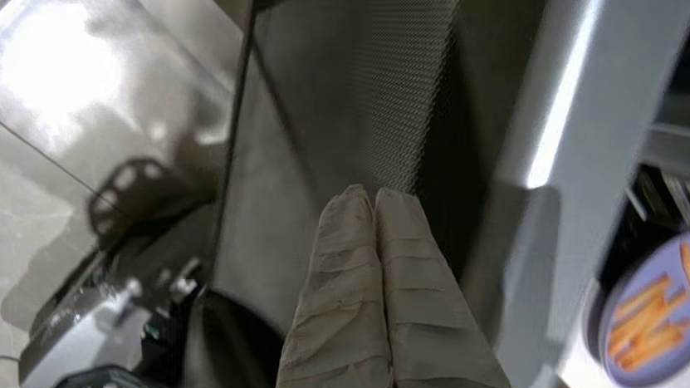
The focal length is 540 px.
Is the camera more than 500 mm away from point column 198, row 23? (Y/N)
Y.

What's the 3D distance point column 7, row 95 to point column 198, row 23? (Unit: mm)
395 mm.

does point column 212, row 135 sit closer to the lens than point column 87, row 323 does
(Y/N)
N.

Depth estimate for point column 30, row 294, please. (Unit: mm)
1158 mm.

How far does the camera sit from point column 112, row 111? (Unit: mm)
1106 mm.

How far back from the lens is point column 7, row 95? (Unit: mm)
1028 mm.

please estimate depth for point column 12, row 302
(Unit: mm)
1150 mm.

